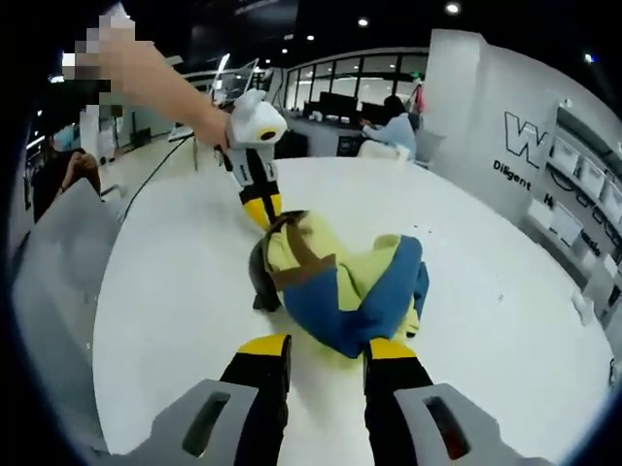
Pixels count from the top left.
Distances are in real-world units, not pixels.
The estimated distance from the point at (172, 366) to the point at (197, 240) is 0.202 metres.
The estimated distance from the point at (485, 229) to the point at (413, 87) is 3.422 metres.
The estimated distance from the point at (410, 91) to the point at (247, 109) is 3.704 metres.
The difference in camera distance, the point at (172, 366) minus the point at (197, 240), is -0.150 metres.
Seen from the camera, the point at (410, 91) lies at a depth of 2.547 metres.
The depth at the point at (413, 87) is 2.467 metres.
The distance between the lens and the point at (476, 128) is 1.590 metres.
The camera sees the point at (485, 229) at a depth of 0.469 metres.
